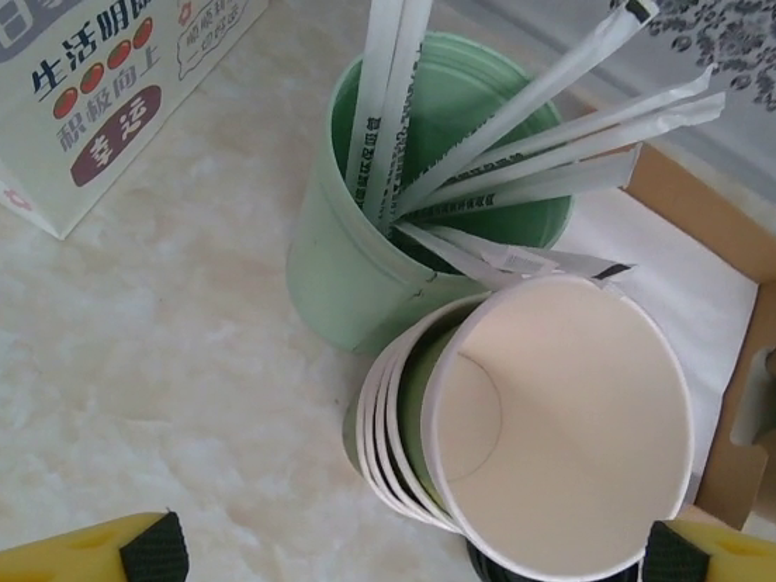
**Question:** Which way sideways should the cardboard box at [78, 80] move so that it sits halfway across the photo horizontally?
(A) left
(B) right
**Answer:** (B)

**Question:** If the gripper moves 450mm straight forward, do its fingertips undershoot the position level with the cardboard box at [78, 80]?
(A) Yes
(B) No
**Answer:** (B)

